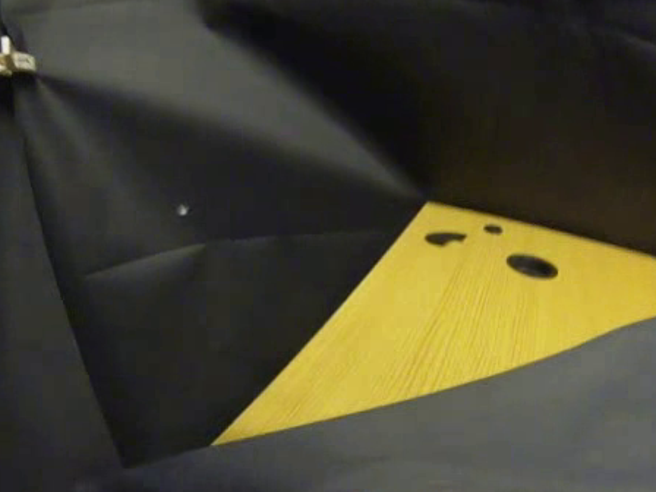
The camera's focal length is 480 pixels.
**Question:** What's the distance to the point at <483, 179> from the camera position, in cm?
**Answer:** It's roughly 53.7 centimetres from the lens.

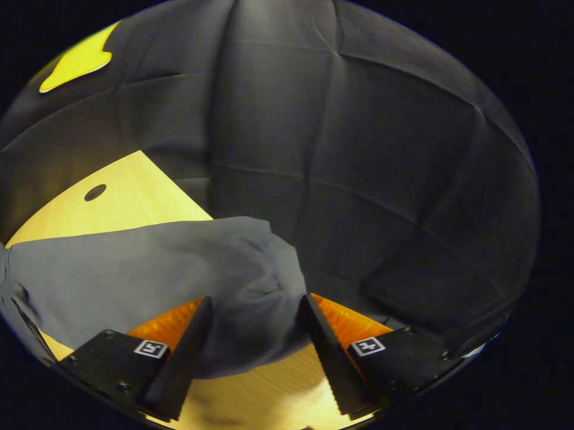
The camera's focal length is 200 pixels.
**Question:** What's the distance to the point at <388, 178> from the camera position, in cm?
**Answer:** It's roughly 37.9 centimetres from the lens.

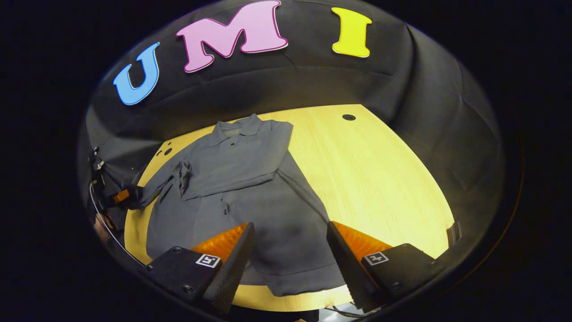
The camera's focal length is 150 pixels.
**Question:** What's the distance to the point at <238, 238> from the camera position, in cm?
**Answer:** It's roughly 10.6 centimetres from the lens.

